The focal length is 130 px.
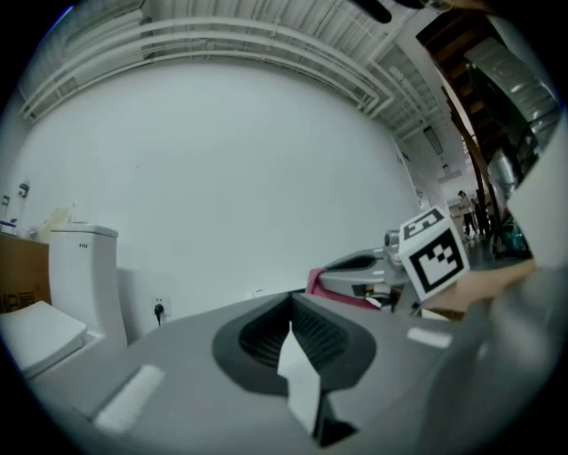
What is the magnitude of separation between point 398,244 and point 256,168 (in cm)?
66.6

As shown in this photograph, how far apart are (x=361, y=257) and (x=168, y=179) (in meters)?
0.762

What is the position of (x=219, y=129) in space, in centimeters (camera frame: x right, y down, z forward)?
(-38.5, -55.5, 61.6)

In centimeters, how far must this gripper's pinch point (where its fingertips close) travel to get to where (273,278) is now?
48.4

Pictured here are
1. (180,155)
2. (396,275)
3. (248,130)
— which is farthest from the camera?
(248,130)

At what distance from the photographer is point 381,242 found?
894 millimetres

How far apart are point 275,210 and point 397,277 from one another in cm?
56.2

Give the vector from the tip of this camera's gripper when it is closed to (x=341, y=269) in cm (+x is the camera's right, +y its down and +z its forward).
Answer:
(7.5, 1.3, 8.4)

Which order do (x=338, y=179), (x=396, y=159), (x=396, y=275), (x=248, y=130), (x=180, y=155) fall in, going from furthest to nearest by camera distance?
(x=396, y=159) → (x=338, y=179) → (x=248, y=130) → (x=180, y=155) → (x=396, y=275)

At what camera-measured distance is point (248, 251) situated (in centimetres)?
54.5

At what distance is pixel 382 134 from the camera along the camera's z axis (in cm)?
158.2

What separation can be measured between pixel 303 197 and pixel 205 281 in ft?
1.980

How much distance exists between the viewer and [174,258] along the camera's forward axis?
42.8 cm

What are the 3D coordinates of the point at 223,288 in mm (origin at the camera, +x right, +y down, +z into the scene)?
(-255, 246, 476)

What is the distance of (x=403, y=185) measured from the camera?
4.455ft

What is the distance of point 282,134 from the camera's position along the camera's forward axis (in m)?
0.769

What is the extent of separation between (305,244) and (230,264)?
1.171 feet

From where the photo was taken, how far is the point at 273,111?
80.1 centimetres

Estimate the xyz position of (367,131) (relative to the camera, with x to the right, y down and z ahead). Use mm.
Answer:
(1020, -1203, 1338)

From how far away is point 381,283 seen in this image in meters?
0.128

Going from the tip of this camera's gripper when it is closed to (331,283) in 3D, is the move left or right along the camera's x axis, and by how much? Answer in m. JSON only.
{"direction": "right", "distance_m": 0.056}

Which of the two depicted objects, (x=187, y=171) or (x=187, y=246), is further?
(x=187, y=171)

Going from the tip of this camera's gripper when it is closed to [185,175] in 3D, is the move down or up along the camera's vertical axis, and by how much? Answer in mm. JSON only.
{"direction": "up", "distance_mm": 288}

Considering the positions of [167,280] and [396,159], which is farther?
[396,159]

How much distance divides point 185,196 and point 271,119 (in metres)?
0.742

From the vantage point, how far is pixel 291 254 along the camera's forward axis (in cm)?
61.2

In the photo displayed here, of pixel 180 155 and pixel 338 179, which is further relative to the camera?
pixel 338 179
